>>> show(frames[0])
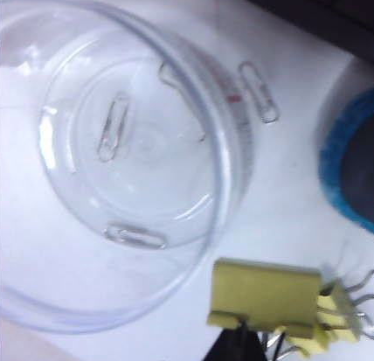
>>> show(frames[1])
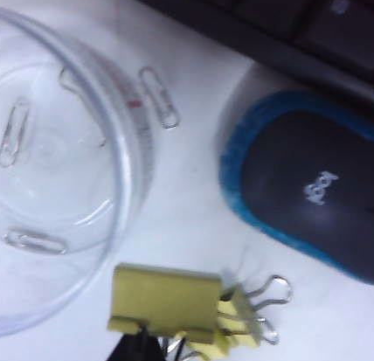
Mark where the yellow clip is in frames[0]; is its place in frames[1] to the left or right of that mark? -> Left
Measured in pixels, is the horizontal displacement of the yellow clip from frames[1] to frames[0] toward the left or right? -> Right
